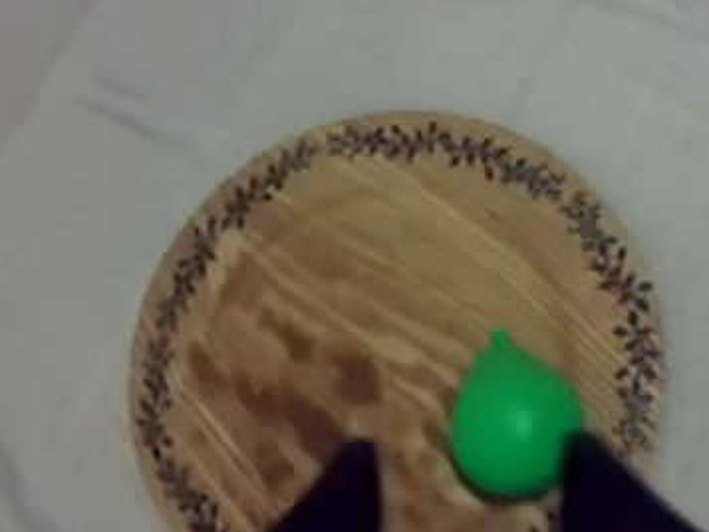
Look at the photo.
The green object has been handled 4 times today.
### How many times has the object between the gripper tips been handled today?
4 times

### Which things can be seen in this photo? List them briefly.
round wooden board, green pear-shaped object, pale cloth-like surface, dark gripper tips

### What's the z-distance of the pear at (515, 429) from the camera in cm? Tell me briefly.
The pear at (515, 429) appears at a camera distance of 38.6 centimeters.

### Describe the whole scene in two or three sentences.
A round wooden board with a dark leafy pattern around its rim lies on a pale, wrinkled cloth-like surface. A bright green, pear-shaped object sits on it, and the wood has darker brown patches. Two dark, blurry gripper tips show at the bottom edge.

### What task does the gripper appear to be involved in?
picking up or placing an object

